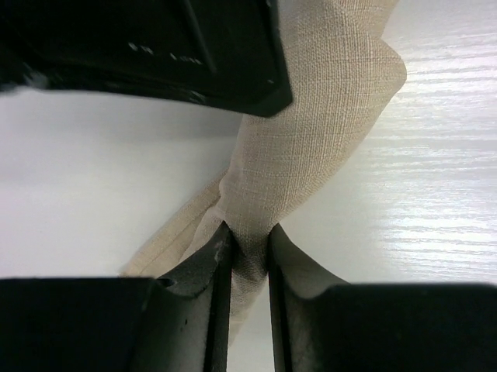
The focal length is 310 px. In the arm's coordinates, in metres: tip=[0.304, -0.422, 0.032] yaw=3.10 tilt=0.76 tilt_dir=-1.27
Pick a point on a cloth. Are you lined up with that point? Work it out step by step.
Cloth: pixel (345, 74)
Going straight down, the gripper lands at: (249, 225)
Gap right in the image ≈ 0.043 m
Gap up in the image ≈ 0.065 m
Image right, in the arm's axes = (cos(yaw), sin(yaw)) = (cos(3.10), sin(3.10)) = (-0.999, 0.042)
Image up, in the arm's axes = (-sin(yaw), cos(yaw)) = (-0.042, -0.999)
Move = gap right × image right + gap up × image up = 0.043 × (-0.999, 0.042) + 0.065 × (-0.042, -0.999) = (-0.046, -0.063) m
Goal = tip + move = (0.304, -0.422) + (-0.046, -0.063) = (0.258, -0.485) m
Length of the move = √((-0.046)² + (-0.063)²) = 0.078 m
Lined up (within 0.02 m)? 0.078 ≥ 0.02, so no
